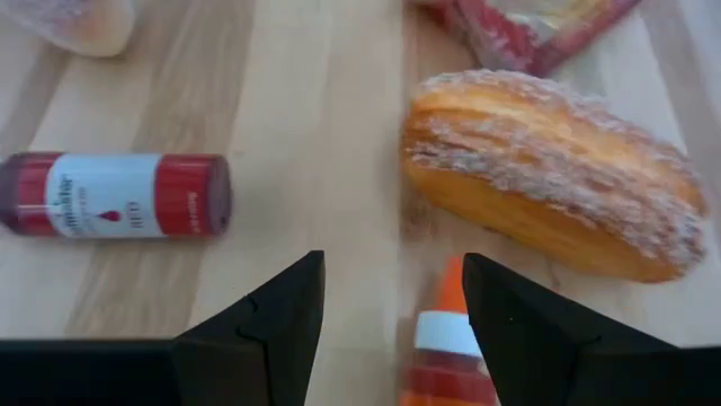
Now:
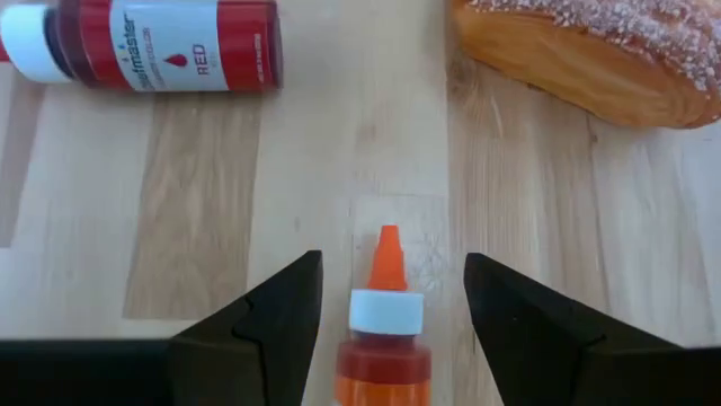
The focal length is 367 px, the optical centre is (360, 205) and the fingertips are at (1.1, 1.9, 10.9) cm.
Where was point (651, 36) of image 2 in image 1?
[588, 205]
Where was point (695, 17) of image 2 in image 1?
[632, 188]
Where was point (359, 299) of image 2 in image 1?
out of view
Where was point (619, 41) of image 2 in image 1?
[557, 206]
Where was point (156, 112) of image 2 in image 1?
[95, 254]
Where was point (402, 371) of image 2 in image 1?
out of view
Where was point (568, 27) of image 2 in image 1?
[507, 190]
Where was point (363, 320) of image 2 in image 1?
out of view
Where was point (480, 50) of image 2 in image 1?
[431, 196]
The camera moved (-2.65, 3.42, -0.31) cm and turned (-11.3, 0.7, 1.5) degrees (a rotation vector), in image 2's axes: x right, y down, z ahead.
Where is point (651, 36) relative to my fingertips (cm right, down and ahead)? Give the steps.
In image 1: (588, 205)
Lens distortion: small
Corrected for the turn = (588, 205) rotated by (11.3, -0.7, -1.5) degrees = (586, 126)
Shift in y = 126 − 36 = 90 px
Pixels from centre = 126 − 205 = -79 px
Depth = (focal length × move down − pixels from centre × move ahead) ÷ shift = (367 × 3.42 − (-79) × (-0.31)) ÷ 90 = (1255.14 − 24.49) ÷ 90 = 1230.65 ÷ 90 = 13.7 cm
Right of the camera ≈ 11.0 cm
Down from the camera ≈ -6.4 cm
Offset = (right, down, depth) − fingertips = (11.0, -6.4, 13.7) − (1.1, 1.9, 10.9) = (9.9, -8.3, 2.8) cm
If I closed now, would that point be between the fingertips? no
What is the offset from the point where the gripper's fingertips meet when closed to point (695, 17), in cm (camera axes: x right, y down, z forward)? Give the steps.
In image 1: (632, 188)
Lens distortion: small
Corrected for the turn = (632, 188) rotated by (11.3, -0.7, -1.5) degrees = (632, 107)
Shift in y = 107 − 17 = 90 px
Pixels from centre = 107 − 205 = -98 px
Depth = (focal length × move down − pixels from centre × move ahead) ÷ shift = (367 × 3.42 − (-98) × (-0.31)) ÷ 90 = (1255.14 − 30.38) ÷ 90 = 1224.76 ÷ 90 = 13.6 cm
Right of the camera = (x − centre x) × depth ÷ focal length = (695 − 360) × 13.6 ÷ 367 = 12.4 cm
Down from the camera = (y − centre y) × depth ÷ focal length = (17 − 205) × 13.6 ÷ 367 = -7.0 cm
Offset = (right, down, depth) − fingertips = (12.4, -7.0, 13.6) − (1.1, 1.9, 10.9) = (11.3, -8.9, 2.7) cm
If I closed now, would that point be between the fingertips? no
